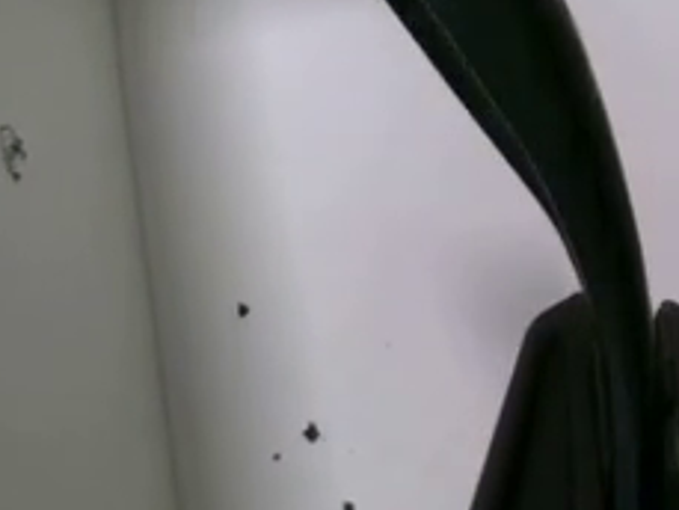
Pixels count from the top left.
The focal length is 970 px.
Work out whether the point at (383, 102) or the point at (37, 271) is the more distant one. Answer in JSON.
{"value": "point at (383, 102)"}
What's the spatial distance between the point at (395, 487) and the point at (152, 78)? (in centimetres) Round it. Answer in JSON.
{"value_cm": 12}
Tell me the distance from the viewpoint to the point at (455, 137). (in centimetres) Round it. Answer in JSON.
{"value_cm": 23}
How far do you reckon the point at (466, 434) is from the point at (37, 271)? (in centimetres) Round it. Answer in JSON.
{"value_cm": 9}
